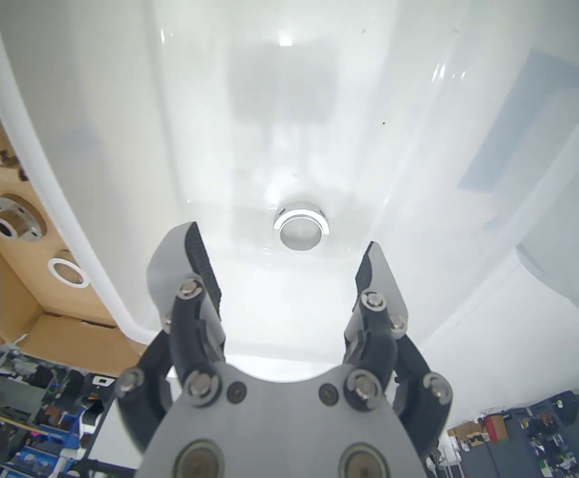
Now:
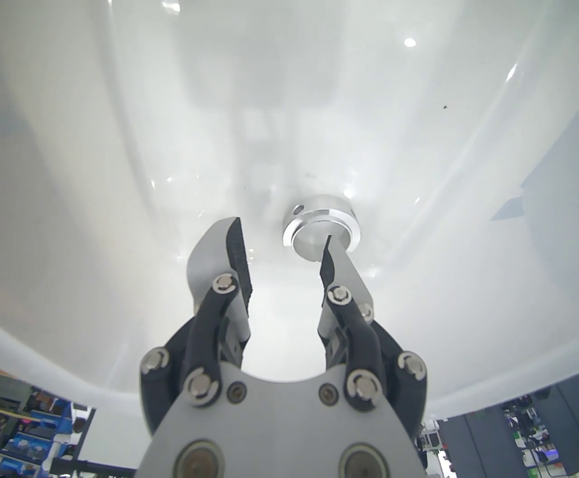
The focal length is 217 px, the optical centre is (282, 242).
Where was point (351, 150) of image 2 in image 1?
[318, 161]
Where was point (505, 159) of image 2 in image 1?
[436, 163]
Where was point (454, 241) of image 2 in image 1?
[412, 232]
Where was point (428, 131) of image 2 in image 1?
[370, 146]
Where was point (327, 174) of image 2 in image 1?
[303, 179]
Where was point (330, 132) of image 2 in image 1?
[301, 150]
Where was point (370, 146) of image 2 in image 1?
[331, 158]
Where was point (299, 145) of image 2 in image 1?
[281, 159]
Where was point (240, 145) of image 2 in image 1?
[241, 160]
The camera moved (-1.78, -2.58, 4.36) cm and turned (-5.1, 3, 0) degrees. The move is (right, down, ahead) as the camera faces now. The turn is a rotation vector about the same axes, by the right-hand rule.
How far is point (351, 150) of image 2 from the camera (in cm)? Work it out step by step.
Same point in image 1: (318, 161)
Lens distortion: small
Without the rotation = (318, 161) rotated by (5.1, -3, 0) degrees = (308, 139)
Disparity in x = 308 - 351 = -43 px
Pixels from centre = 308 - 282 = 26 px
Depth = (focal length * move right - pixels from centre * move ahead) / disparity = (217 * (-1.78) - 26 * 4.36) / (-43) = (-386.26 - 113.36) / (-43) = -499.62 / (-43) = 11.6 cm
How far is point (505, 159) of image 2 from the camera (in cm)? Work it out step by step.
Same point in image 1: (436, 163)
Lens distortion: too large to triangulate
Estimated depth ~ 10.9 cm
